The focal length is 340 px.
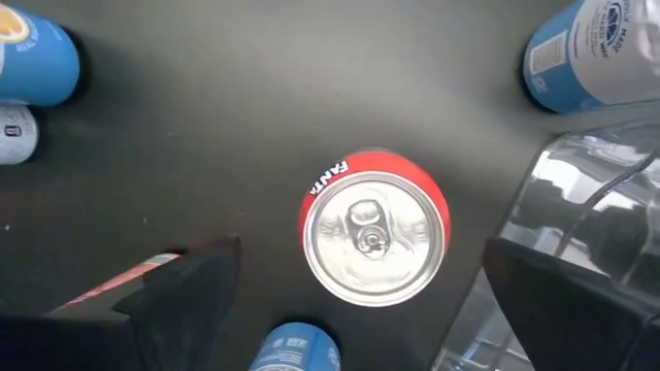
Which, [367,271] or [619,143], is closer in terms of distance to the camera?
[367,271]

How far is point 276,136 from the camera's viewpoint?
9.93 inches

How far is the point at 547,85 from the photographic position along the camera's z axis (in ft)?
0.649

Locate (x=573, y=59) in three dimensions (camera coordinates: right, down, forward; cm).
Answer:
(12.2, -6.5, 16.7)

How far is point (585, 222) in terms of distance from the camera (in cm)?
23.3

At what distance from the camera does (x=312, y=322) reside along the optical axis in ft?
0.895

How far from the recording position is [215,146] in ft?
0.852

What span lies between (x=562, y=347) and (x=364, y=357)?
0.224m

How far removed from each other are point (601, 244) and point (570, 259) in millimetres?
22

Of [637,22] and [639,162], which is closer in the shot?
[637,22]

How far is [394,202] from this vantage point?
0.127 meters

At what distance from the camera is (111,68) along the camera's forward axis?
26.1cm

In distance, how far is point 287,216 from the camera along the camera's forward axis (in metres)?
0.261

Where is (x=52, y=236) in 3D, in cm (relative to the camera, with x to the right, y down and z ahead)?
(-24.8, 4.2, 29.3)

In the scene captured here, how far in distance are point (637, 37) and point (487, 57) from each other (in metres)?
0.104

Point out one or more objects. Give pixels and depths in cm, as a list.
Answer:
- blue can (294, 349): 23.2 cm

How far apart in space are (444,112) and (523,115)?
53mm

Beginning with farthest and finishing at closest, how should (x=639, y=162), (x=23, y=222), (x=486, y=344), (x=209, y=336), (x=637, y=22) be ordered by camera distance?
1. (x=23, y=222)
2. (x=486, y=344)
3. (x=639, y=162)
4. (x=637, y=22)
5. (x=209, y=336)
